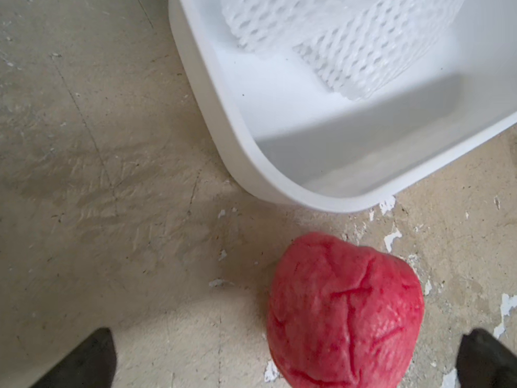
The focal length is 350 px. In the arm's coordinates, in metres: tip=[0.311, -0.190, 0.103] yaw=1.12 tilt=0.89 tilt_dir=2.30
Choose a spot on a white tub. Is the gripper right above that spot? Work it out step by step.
White tub: pixel (334, 152)
Where the gripper would land: (212, 320)
Gap right in the picture ~ 0.070 m
Gap up in the picture ~ 0.089 m
Picture right, in the arm's axes = (cos(yaw), sin(yaw)) = (cos(1.12), sin(1.12)) = (0.436, 0.900)
Picture up, in the arm's axes = (-sin(yaw), cos(yaw)) = (-0.900, 0.436)
Move = gap right * picture right + gap up * picture up = 0.070 * (0.436, 0.900) + 0.089 * (-0.900, 0.436) = (-0.050, 0.102) m
New position = tip + move = (0.311, -0.190) + (-0.050, 0.102) = (0.261, -0.088) m
Length of the move = sqrt((-0.050)**2 + 0.102**2) = 0.114 m
Lined up (within 0.02 m)? 0.114 >= 0.02, so no
